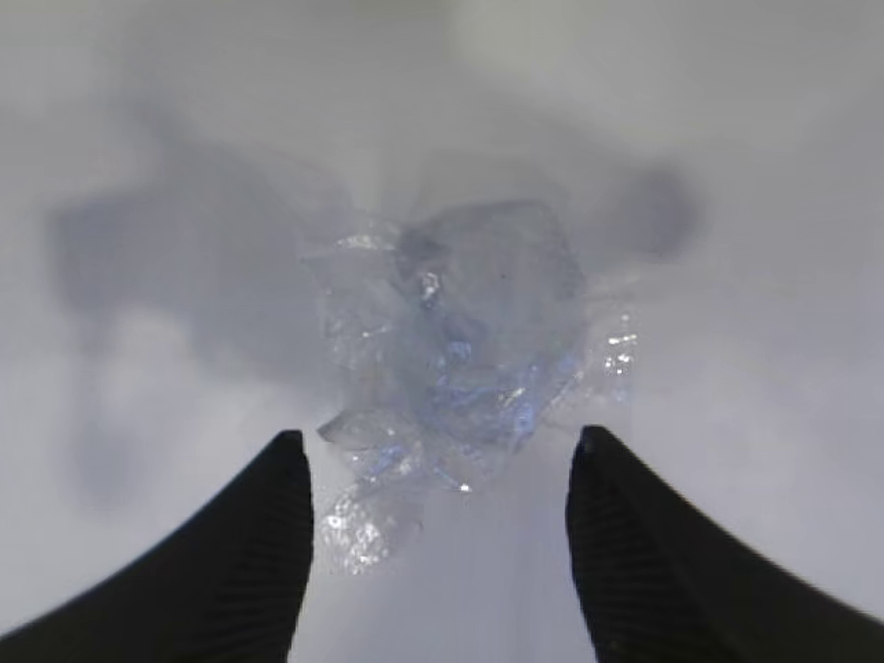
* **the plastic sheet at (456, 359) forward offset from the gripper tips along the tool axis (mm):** 55
